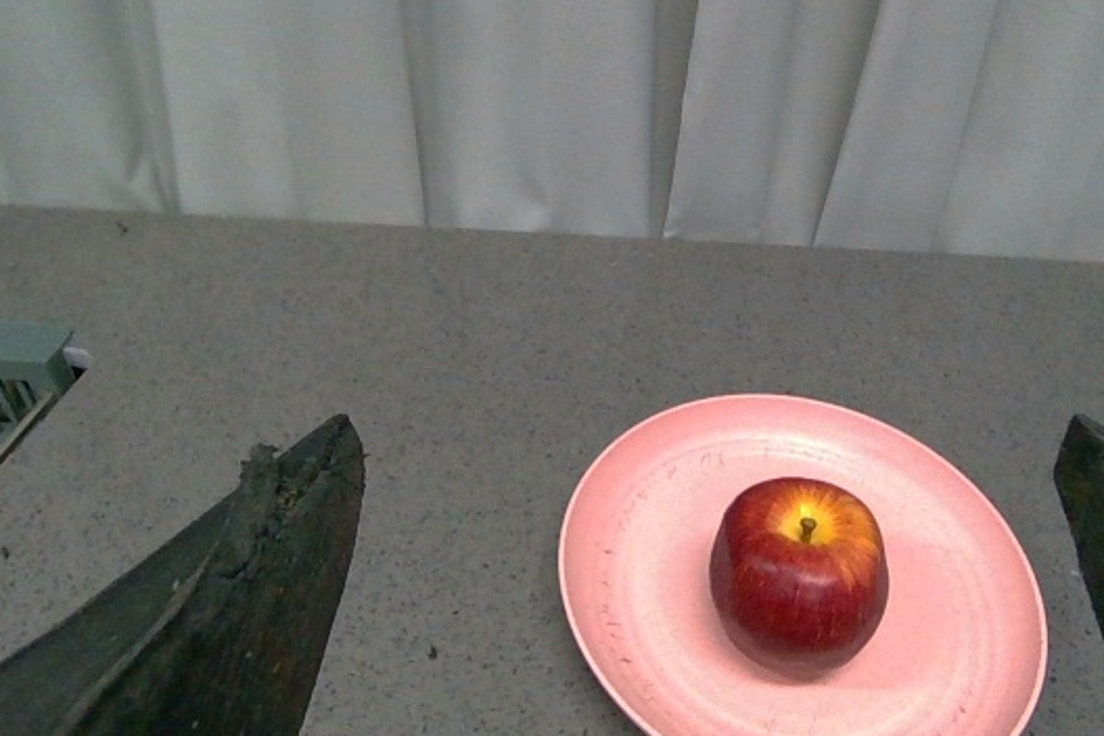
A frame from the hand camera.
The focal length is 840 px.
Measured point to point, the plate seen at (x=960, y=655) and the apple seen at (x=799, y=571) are 11.2 centimetres apart.
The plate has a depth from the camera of 38.4 centimetres.
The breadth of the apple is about 7.4 centimetres.
